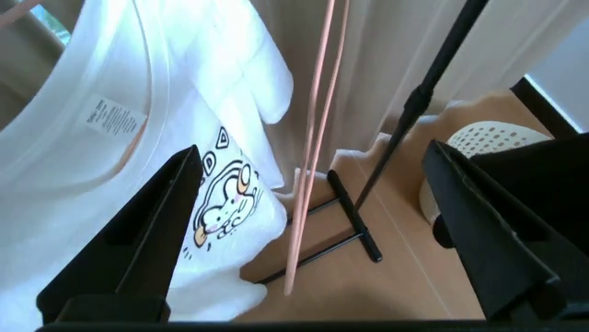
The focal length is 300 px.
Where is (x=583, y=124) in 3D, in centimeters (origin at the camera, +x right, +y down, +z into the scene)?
(115.6, -16.0, 116.9)

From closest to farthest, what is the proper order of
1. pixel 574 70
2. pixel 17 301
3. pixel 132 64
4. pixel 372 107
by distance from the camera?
pixel 17 301
pixel 132 64
pixel 372 107
pixel 574 70

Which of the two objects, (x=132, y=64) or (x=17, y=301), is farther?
(x=132, y=64)

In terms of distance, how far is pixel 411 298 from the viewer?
3.525 ft

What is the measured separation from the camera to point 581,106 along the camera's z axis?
45.27 inches

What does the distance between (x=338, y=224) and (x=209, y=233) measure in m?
0.773

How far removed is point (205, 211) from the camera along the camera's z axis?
17.32 inches

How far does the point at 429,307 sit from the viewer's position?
1.059 metres

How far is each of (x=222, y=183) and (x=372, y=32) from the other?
49.2cm

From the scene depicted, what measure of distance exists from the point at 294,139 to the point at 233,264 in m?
0.452

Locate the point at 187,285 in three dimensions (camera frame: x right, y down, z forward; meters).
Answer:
(-0.160, 0.186, 0.470)

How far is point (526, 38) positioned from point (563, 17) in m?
0.124

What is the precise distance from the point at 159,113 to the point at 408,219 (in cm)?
110.2

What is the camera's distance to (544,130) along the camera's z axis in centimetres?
129.9

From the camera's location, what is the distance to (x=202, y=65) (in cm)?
34.0

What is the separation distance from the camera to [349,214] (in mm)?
1186

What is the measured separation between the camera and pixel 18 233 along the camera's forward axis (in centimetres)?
18.5

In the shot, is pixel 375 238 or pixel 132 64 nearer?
pixel 132 64

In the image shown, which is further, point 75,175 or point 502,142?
point 502,142

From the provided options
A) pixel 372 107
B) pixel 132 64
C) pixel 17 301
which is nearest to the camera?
pixel 17 301

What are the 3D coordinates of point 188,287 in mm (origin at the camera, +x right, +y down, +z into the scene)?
(-157, 188, 468)

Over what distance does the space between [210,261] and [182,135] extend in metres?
0.307

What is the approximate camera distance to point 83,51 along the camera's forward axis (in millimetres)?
204
